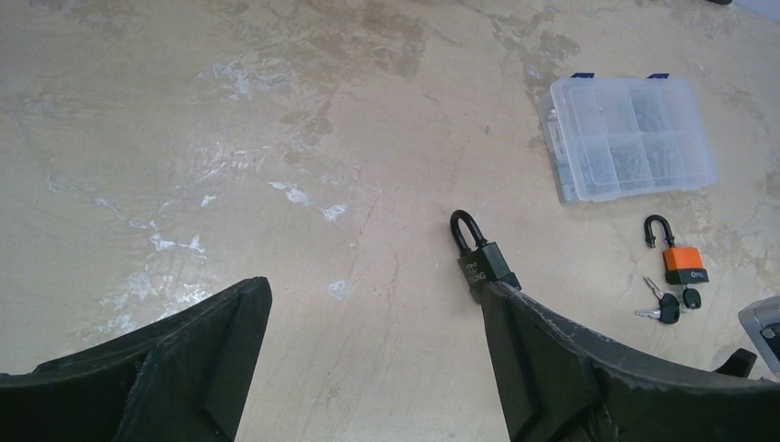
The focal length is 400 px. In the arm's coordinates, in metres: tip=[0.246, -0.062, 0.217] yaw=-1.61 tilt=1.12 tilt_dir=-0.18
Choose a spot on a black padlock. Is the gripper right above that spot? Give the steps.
Black padlock: pixel (480, 261)
Going straight down, the gripper lands at: (317, 311)
Offset right in the picture ≈ 0.134 m
Offset up in the picture ≈ 0.042 m
Picture right, in the arm's axes = (cos(yaw), sin(yaw)) = (cos(-1.61), sin(-1.61)) = (-0.039, -0.999)
Picture up, in the arm's axes = (-sin(yaw), cos(yaw)) = (0.999, -0.039)
Move = offset right × picture right + offset up × picture up = 0.134 × (-0.039, -0.999) + 0.042 × (0.999, -0.039) = (0.037, -0.136) m
New position = tip + move = (0.246, -0.062) + (0.037, -0.136) = (0.283, -0.198) m
Length of the move = √(0.037² + (-0.136)²) = 0.141 m
Lined up (within 0.02 m)? 0.141 ≥ 0.02, so no
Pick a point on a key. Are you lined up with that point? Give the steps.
Key: pixel (667, 315)
Going straight down, the gripper lands at: (317, 311)
Offset right in the picture ≈ 0.390 m
Offset up in the picture ≈ -0.001 m
Picture right, in the arm's axes = (cos(yaw), sin(yaw)) = (cos(-1.61), sin(-1.61)) = (-0.039, -0.999)
Picture up, in the arm's axes = (-sin(yaw), cos(yaw)) = (0.999, -0.039)
Move = offset right × picture right + offset up × picture up = 0.390 × (-0.039, -0.999) + (-0.001) × (0.999, -0.039) = (-0.016, -0.390) m
New position = tip + move = (0.246, -0.062) + (-0.016, -0.390) = (0.230, -0.452) m
Length of the move = √((-0.016)² + (-0.390)²) = 0.390 m
Lined up (within 0.02 m)? 0.390 ≥ 0.02, so no
